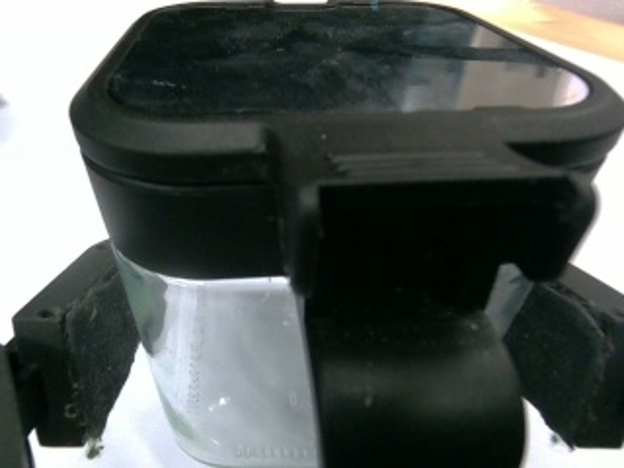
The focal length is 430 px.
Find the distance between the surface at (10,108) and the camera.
246 mm

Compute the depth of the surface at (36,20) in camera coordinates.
313 mm

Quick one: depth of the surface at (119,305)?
79 mm

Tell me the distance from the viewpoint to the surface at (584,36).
309 mm

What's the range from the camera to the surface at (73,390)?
65 mm

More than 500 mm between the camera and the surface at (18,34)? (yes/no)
No

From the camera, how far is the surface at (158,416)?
138 mm

